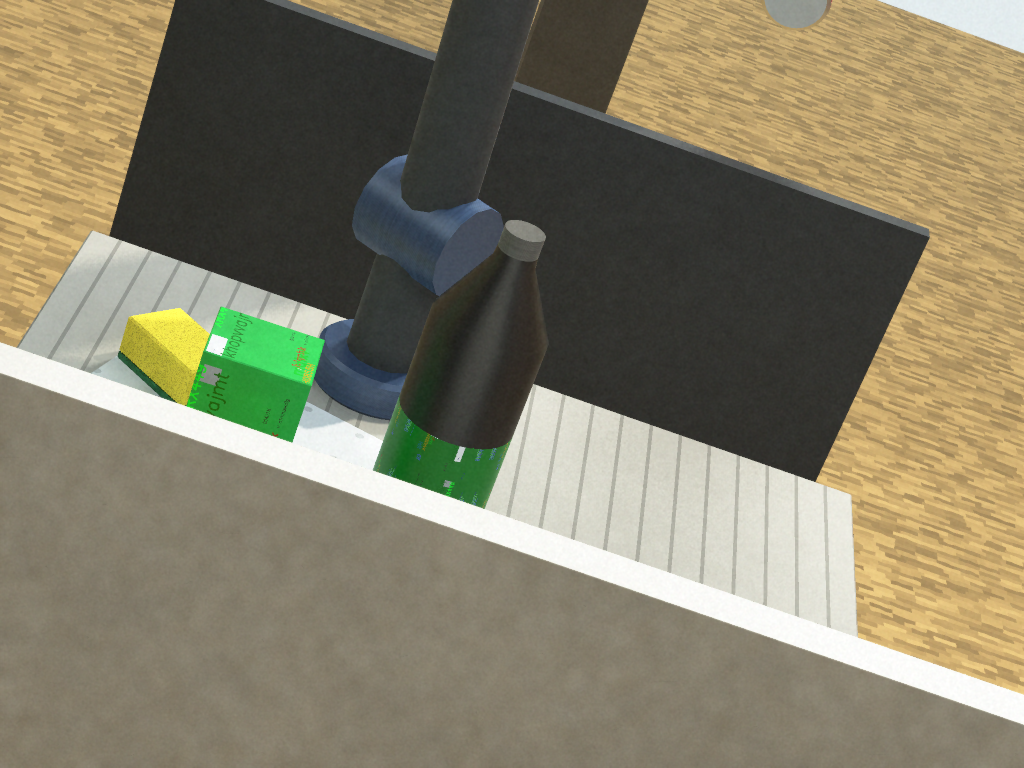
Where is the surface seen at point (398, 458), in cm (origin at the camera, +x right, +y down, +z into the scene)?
(-8.2, 5.4, 172.8)

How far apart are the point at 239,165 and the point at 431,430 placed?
687 millimetres

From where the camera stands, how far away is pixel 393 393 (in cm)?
199.9

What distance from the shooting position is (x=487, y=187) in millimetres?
2297

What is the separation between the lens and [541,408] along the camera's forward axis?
6.963 feet

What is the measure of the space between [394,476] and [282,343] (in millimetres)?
137

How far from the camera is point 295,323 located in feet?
6.913

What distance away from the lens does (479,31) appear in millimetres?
1853

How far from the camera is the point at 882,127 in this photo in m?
5.454

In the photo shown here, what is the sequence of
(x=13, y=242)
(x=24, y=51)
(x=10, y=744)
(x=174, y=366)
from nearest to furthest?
1. (x=10, y=744)
2. (x=174, y=366)
3. (x=13, y=242)
4. (x=24, y=51)

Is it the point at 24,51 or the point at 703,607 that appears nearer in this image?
the point at 703,607

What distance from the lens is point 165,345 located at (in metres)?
1.920

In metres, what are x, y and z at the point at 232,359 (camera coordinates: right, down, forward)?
(-0.190, -0.017, 1.628)

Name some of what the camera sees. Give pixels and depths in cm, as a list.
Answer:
- bottle (471, 375): 167.8 cm

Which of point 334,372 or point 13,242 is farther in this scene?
point 13,242

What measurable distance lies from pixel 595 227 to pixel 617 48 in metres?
1.472

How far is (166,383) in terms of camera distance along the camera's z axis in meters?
1.921

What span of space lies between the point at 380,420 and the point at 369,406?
18 mm
